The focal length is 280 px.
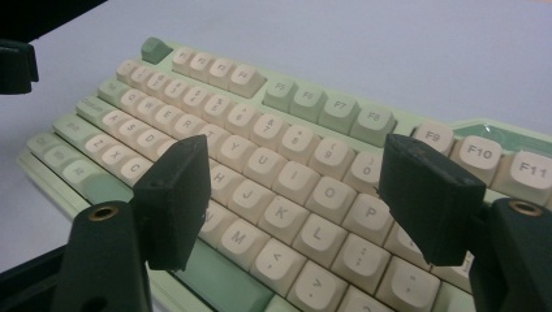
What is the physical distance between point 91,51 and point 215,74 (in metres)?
0.216

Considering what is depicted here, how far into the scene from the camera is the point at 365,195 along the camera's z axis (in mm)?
123

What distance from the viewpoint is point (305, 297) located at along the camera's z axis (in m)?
0.103

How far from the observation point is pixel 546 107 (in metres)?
0.177

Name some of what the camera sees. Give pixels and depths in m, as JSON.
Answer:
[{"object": "letter keys", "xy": [296, 189], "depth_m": 0.131}, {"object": "keyboard", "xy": [261, 150], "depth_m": 0.147}]

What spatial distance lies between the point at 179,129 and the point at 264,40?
150mm

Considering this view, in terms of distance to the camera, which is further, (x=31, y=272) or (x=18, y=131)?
(x=18, y=131)

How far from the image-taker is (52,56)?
317 millimetres

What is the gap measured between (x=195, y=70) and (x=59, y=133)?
100 mm

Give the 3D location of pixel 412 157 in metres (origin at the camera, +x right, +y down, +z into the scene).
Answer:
(0.038, 0.001, 0.078)

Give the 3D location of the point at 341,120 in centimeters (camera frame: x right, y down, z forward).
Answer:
(3.4, -1.8, 14.6)

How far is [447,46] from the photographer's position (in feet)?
0.747

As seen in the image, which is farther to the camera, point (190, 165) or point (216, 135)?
point (216, 135)

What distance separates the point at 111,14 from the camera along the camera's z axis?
0.365m

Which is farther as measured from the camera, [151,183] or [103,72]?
[103,72]

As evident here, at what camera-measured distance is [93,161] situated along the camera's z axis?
169mm

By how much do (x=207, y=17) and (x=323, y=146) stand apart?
10.16 inches

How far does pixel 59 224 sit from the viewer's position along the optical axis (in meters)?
0.174
